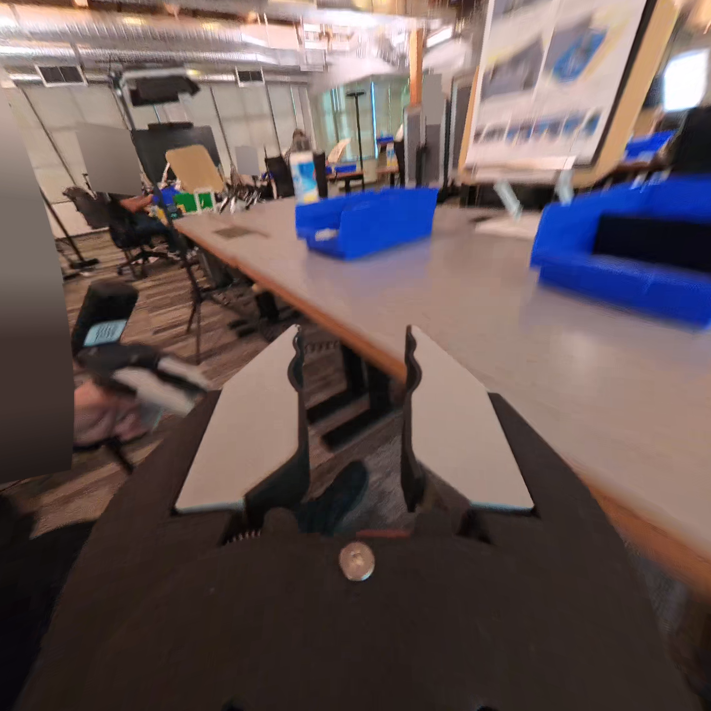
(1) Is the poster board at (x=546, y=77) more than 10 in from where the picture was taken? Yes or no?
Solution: Yes.
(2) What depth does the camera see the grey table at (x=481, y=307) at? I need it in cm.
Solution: 40.7 cm.
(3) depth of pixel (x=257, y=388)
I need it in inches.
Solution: 3.7 in.
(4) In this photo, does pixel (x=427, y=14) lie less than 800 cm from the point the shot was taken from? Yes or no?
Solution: Yes.
